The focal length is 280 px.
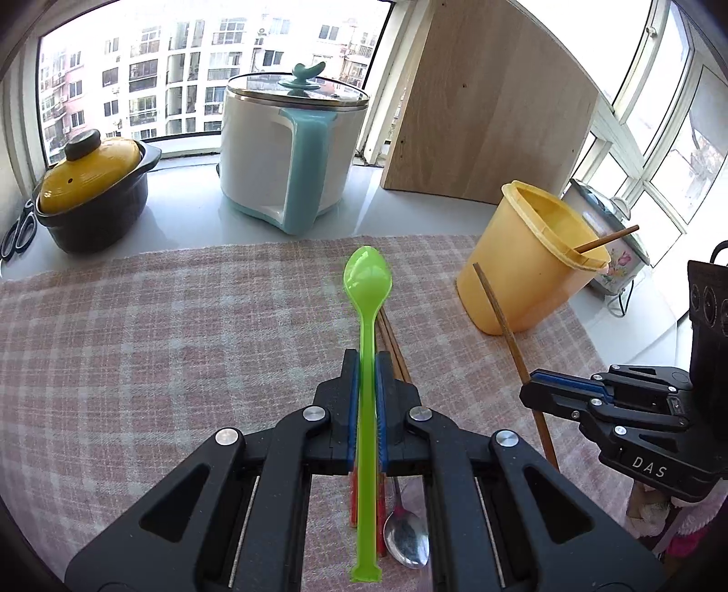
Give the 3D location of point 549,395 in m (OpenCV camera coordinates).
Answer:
(0.104, 0.061, 0.124)

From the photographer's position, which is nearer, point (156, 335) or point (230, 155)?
point (156, 335)

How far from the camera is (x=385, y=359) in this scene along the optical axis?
0.11m

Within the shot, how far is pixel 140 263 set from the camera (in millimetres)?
217

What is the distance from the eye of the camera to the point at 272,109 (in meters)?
0.20

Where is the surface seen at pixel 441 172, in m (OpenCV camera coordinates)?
(0.133, -0.199, 0.444)

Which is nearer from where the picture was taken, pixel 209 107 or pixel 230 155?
pixel 230 155

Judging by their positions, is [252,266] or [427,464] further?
[252,266]

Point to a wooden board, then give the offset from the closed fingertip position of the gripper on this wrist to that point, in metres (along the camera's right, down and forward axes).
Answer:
(491, 100), offset (0.215, -0.353, 0.233)

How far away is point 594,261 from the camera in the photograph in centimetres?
19.0

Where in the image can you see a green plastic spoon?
(366, 319)

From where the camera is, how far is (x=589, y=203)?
0.39 meters

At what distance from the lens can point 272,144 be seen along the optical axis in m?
0.23

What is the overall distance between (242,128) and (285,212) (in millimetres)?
100

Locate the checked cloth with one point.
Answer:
[160, 342]

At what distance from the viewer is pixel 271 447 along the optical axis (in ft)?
0.20

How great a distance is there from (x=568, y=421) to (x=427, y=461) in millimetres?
304

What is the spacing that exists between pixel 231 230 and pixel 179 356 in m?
0.16

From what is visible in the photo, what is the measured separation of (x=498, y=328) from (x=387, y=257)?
148 millimetres

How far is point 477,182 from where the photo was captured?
0.49 meters
